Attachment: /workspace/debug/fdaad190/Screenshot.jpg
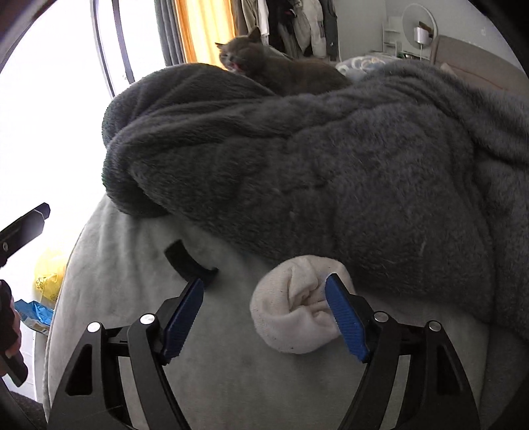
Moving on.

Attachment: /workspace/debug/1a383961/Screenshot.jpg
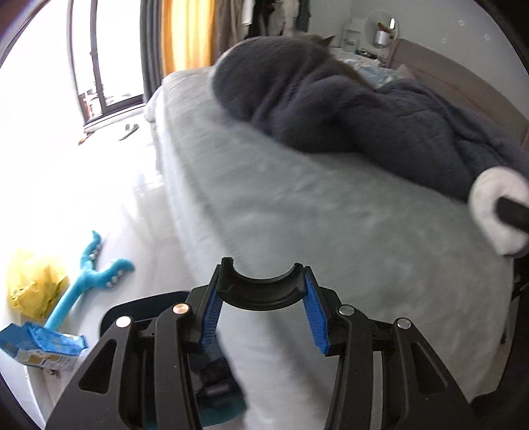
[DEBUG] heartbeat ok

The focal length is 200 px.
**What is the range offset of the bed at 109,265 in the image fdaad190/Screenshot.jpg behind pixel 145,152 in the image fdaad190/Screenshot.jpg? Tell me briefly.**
The bed at 109,265 in the image fdaad190/Screenshot.jpg is farther by 0.042 m.

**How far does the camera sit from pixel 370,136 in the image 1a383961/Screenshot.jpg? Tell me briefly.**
Depth: 0.240 m.

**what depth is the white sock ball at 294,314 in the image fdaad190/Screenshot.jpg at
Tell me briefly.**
Approximately 0.095 m.

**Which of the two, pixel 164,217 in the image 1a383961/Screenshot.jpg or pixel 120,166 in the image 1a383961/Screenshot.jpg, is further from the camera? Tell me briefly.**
It's pixel 120,166 in the image 1a383961/Screenshot.jpg.

